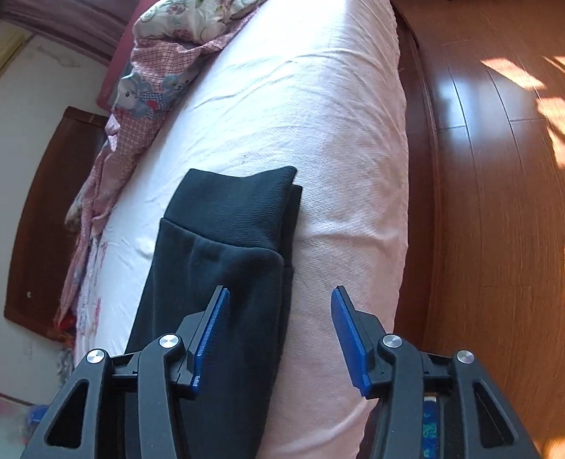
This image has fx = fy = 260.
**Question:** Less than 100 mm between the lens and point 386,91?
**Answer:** No.

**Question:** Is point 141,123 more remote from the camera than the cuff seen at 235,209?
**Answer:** Yes.

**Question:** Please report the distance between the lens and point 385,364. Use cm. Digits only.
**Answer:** 7.0

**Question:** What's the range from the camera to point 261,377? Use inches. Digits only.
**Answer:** 4.9

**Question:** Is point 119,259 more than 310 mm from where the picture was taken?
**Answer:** Yes.

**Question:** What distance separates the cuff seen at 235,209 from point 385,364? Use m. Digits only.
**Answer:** 0.127

